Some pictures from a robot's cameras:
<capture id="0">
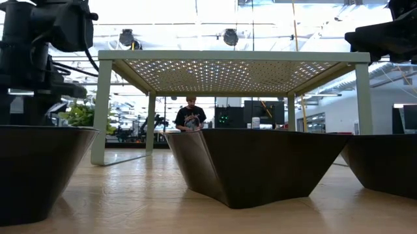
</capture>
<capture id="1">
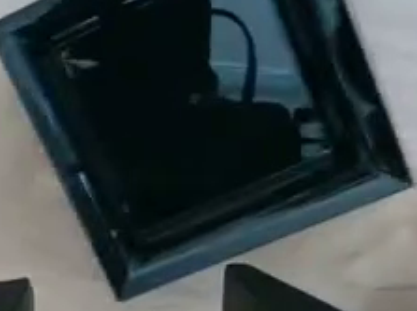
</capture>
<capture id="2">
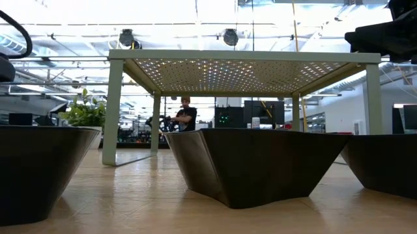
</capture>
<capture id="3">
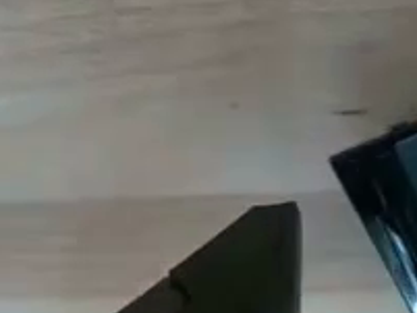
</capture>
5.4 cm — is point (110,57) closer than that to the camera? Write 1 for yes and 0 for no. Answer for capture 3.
0
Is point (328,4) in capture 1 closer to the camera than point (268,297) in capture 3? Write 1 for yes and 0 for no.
0
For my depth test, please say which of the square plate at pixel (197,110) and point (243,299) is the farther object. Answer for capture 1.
The square plate at pixel (197,110)
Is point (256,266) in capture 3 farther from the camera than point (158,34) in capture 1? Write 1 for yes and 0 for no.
0
